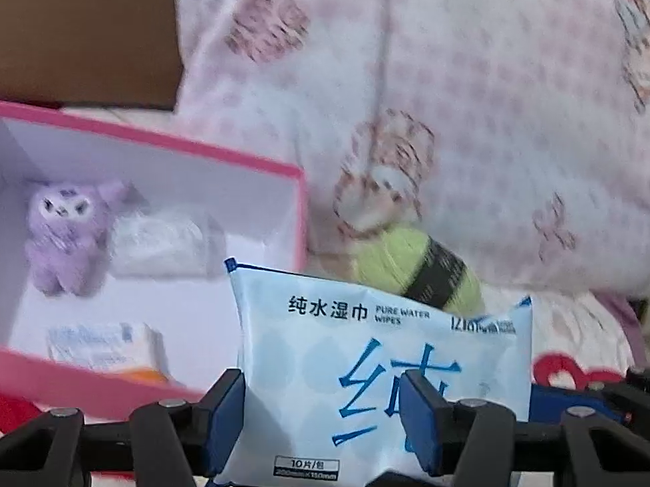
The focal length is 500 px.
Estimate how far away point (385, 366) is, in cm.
15.7
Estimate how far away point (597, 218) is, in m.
0.514
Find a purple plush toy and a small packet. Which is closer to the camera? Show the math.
Purple plush toy: at (68, 218), depth ≈ 38.1 cm
Small packet: at (327, 351), depth ≈ 15.6 cm
Depths: 15.6 < 38.1
Closer to the camera: small packet
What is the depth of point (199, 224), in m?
0.440
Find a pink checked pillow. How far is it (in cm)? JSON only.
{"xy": [449, 74], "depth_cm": 44.0}
